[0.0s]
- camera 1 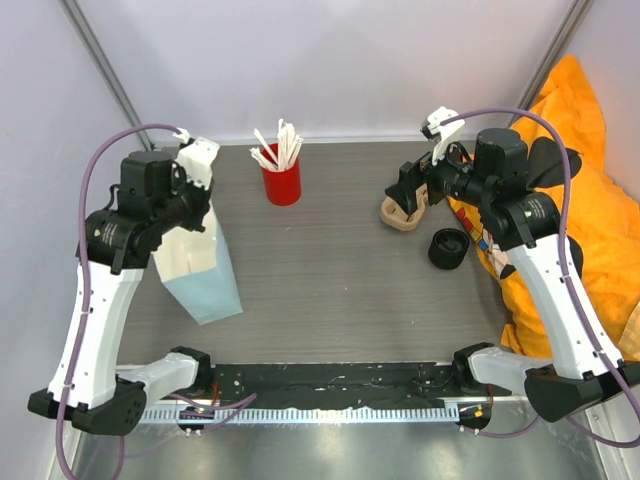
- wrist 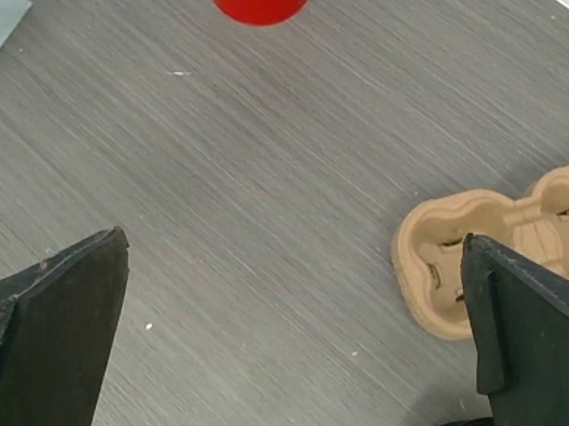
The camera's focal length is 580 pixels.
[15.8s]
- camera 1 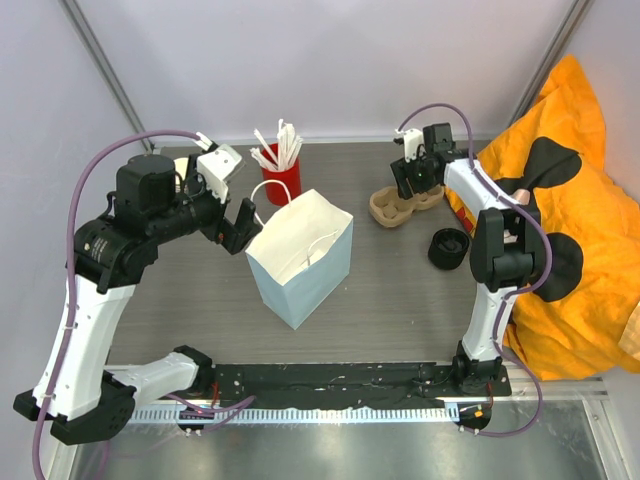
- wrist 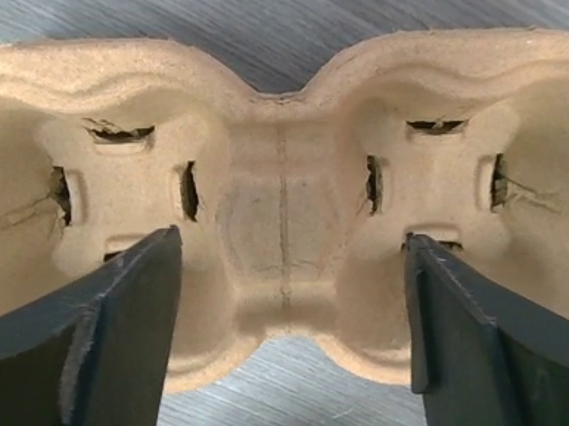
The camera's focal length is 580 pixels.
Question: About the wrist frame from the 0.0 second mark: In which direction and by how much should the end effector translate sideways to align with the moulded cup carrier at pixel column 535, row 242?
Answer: right by 0.182 m

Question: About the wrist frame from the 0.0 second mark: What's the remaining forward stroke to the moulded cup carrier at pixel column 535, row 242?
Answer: about 0.164 m

